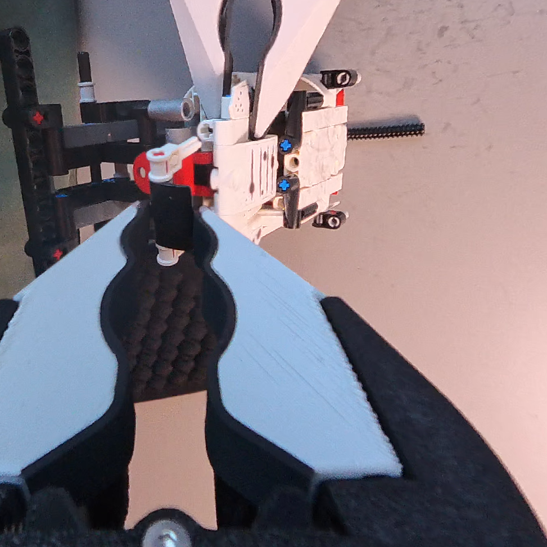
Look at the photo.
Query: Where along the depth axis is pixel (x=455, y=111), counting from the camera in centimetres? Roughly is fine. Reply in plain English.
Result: 28 centimetres.
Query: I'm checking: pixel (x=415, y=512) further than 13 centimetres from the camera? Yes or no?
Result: no
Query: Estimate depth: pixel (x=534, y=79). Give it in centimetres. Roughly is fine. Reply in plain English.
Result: Looks like 27 centimetres.
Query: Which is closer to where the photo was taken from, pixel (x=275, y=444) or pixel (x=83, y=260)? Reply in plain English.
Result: Pixel (x=275, y=444) is in front.
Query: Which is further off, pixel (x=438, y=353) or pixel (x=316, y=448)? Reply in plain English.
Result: Farther: pixel (x=438, y=353)
